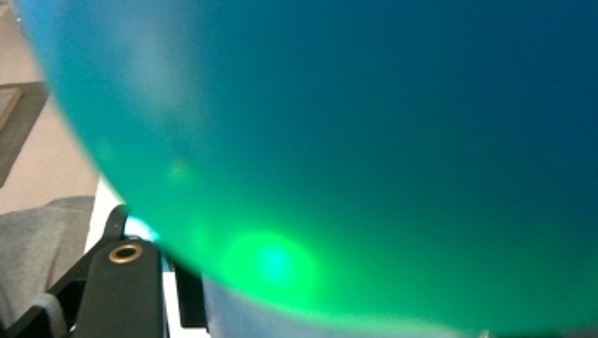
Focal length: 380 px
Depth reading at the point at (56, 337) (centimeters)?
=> 7.8 cm
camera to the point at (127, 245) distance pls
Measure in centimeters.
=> 8.2 cm
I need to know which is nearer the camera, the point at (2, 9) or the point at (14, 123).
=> The point at (14, 123)
